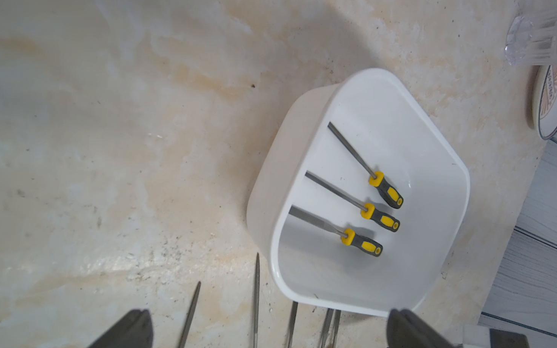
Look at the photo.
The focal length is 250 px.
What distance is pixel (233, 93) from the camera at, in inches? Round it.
7in

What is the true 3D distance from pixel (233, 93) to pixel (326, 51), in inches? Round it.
4in

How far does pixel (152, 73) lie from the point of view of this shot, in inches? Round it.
6in

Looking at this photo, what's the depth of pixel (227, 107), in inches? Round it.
7in

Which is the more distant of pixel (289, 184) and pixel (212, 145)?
Pixel (212, 145)

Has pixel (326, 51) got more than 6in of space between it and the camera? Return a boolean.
True

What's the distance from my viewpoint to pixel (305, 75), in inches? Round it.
9in

